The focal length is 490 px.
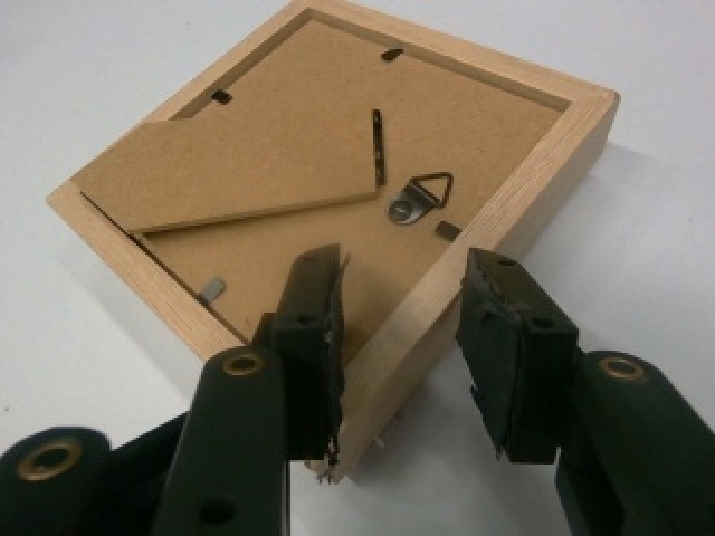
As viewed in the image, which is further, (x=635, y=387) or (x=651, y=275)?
(x=651, y=275)

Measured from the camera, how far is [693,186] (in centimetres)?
14.3

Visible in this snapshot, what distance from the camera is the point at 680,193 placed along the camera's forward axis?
0.143 metres

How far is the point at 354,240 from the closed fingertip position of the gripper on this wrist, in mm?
17

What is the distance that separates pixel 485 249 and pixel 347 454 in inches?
2.01

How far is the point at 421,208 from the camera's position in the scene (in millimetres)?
119

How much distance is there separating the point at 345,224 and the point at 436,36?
8.4 cm

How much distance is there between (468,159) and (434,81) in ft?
0.132

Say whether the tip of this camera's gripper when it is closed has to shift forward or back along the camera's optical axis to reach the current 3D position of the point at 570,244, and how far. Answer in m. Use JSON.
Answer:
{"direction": "forward", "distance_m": 0.029}

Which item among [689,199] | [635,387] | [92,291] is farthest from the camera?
[92,291]

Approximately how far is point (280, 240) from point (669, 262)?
10.5 centimetres

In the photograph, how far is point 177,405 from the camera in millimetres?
138

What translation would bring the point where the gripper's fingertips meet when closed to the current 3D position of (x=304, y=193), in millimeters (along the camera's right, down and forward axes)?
(-22, -26, 12)

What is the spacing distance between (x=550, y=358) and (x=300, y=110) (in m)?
0.112

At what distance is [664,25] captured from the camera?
0.181m

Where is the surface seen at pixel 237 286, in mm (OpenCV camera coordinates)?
(-28, 4, 115)

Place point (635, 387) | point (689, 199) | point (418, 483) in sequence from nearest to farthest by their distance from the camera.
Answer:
point (635, 387) → point (418, 483) → point (689, 199)

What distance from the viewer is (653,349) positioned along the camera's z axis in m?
0.122

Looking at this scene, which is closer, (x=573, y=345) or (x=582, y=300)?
(x=573, y=345)

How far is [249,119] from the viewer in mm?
150

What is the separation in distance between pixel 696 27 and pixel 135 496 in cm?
22.4

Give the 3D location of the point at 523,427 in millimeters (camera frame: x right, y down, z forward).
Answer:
(25, 24, 72)

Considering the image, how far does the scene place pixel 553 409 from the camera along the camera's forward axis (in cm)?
7.2

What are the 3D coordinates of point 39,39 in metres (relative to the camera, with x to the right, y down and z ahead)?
(-0.181, -0.130, 0.272)

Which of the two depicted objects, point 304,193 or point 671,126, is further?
point 671,126

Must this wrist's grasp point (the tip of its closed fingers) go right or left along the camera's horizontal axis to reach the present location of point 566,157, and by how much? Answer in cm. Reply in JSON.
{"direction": "right", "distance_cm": 4.1}

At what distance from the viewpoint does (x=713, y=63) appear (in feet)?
0.546
